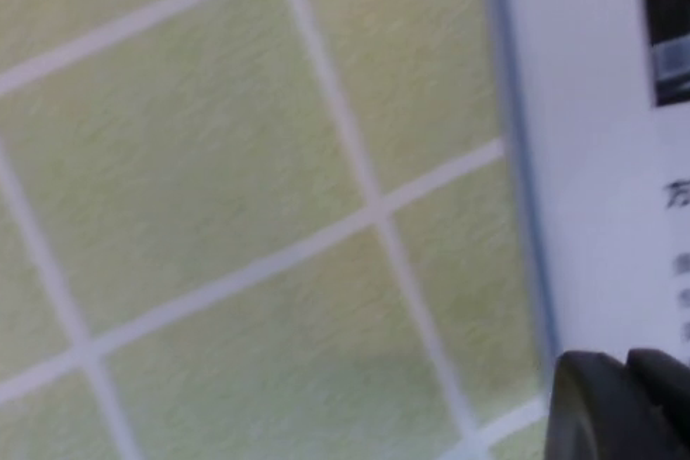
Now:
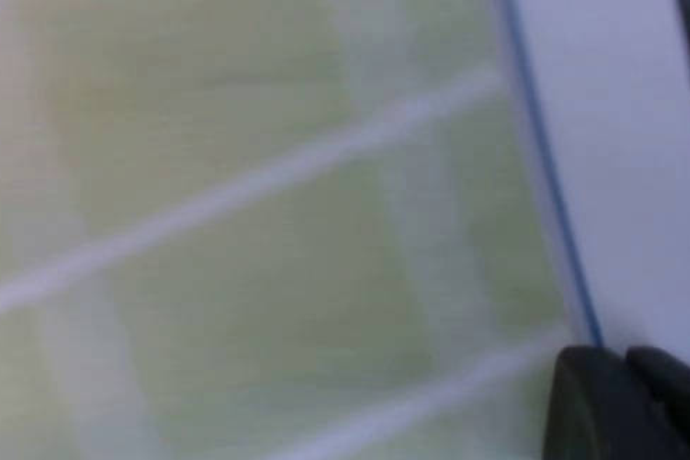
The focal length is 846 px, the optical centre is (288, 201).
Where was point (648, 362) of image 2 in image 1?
on the gripper
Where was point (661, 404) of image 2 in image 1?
on the gripper
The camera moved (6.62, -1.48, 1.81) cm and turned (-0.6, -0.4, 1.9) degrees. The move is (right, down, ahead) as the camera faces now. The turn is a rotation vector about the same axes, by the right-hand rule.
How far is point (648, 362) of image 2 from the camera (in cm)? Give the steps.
In image 1: it moves with the camera, so can't triangulate
Estimated depth ~ 10.6 cm
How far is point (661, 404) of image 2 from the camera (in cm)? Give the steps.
In image 1: it moves with the camera, so can't triangulate
Estimated depth ~ 9.6 cm
